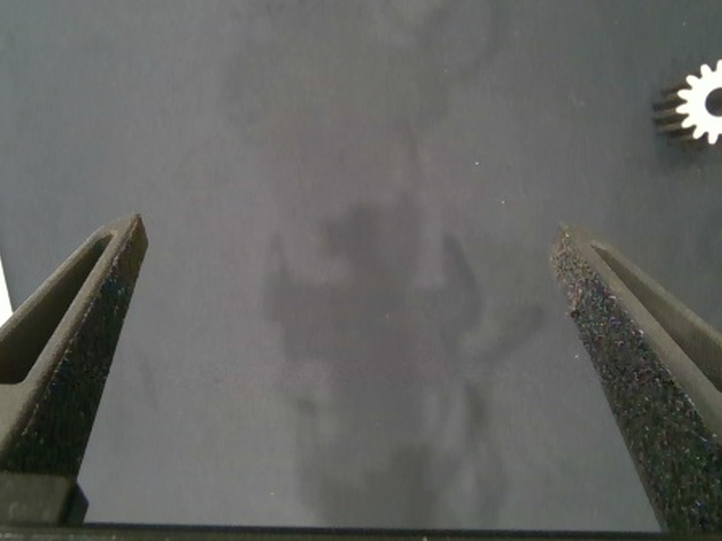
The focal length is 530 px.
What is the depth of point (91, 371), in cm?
9.3
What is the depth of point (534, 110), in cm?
30.9
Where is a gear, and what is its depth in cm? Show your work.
Position in the image: (708, 108)
Opposite edges: (710, 70), (710, 144)
Size in pixels = 144 - 70 = 74 px
Actual size ≈ 3.9 cm
Depth = focal length * actual size / size in pixels = 530 * 3.9 / 74 = 27.9 cm
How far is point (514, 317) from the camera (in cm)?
32.2
